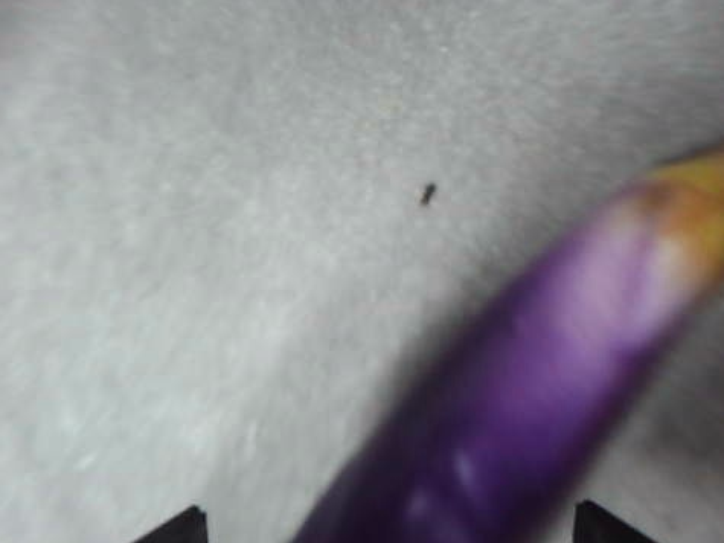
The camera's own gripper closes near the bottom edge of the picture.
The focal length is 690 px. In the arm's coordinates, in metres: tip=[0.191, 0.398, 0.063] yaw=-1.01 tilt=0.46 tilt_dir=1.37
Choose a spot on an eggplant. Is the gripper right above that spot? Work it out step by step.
Eggplant: at (500, 455)
Where the gripper would land: (404, 518)
Gap right in the picture ≈ 0.016 m
Gap up in the picture ≈ 0.011 m
Picture right, in the arm's axes = (cos(yaw), sin(yaw)) = (cos(-1.01), sin(-1.01)) = (0.532, -0.847)
Picture up, in the arm's axes = (-sin(yaw), cos(yaw)) = (0.847, 0.532)
Move = gap right * picture right + gap up * picture up = 0.016 * (0.532, -0.847) + 0.011 * (0.847, 0.532) = (0.018, -0.008) m
Target = tip + move = (0.191, 0.398) + (0.018, -0.008) = (0.209, 0.390) m
Distance to move = sqrt(0.018^2 + (-0.008)^2) = 0.01970 m
Lined up (within 0.02 m)? 0.01970 < 0.02, so yes
